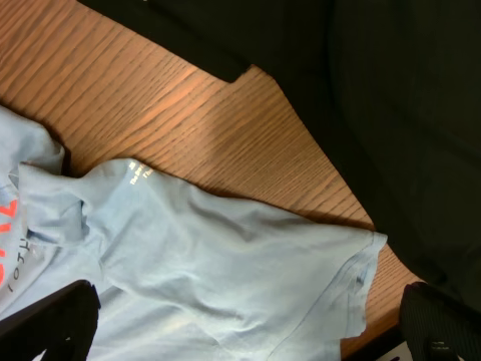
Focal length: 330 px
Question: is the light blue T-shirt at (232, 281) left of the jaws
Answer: Yes

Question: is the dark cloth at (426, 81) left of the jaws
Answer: No

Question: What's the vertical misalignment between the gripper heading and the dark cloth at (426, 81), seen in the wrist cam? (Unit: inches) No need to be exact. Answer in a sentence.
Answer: The dark cloth at (426, 81) is 1 inch up.

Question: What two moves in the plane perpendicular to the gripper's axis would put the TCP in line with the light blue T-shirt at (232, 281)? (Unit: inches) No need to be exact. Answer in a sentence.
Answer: It's 1 inch to the left and 7 inches down in the gripper's frame.

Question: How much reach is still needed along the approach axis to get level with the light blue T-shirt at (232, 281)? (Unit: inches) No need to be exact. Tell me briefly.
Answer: About 8 inches along the axis.

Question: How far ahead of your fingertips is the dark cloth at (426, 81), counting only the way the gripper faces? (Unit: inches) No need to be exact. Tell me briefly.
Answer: Looks like 10 inches.

